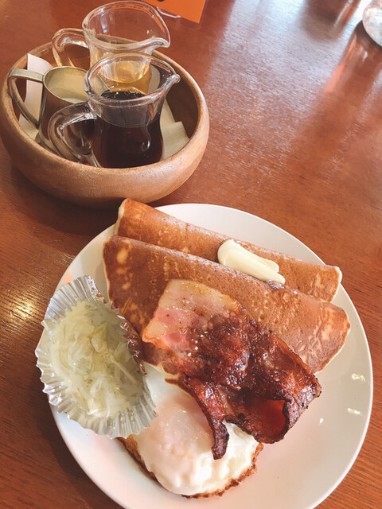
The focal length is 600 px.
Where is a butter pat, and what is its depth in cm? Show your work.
Pixel: (248, 262)
Endpoints: (219, 248), (284, 279)
Span in pixels = √((284 - 219)² + (279 - 248)²) = 72 px
True span ≈ 4.6 cm
Depth = focal length · true span / span in pixels = 600 · 4.6 / 72 = 38.3 cm
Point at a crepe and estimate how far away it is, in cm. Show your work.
Pixel: (251, 293)
Endpoints: (103, 259), (344, 333)
Span in pixels = √((344 - 103)² + (333 - 259)²) = 252 px
True span ≈ 15.4 cm
Depth = focal length · true span / span in pixels = 600 · 15.4 / 252 = 36.7 cm
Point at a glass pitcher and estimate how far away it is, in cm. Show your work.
Pixel: (118, 113)
Endpoints: (76, 159), (162, 62)
Span in pixels = √((162 - 76)² + (159 - 62)²) = 130 px
True span ≈ 8.4 cm
Depth = focal length · true span / span in pixels = 600 · 8.4 / 130 = 38.8 cm
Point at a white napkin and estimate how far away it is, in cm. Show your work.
Pixel: (166, 116)
Endpoints: (26, 89), (189, 138)
Span in pixels = √((189 - 26)² + (138 - 89)²) = 170 px
True span ≈ 12.3 cm
Depth = focal length · true span / span in pixels = 600 · 12.3 / 170 = 43.4 cm
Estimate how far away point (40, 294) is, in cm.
37.0
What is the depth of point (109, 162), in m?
0.393
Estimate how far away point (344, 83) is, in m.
0.580
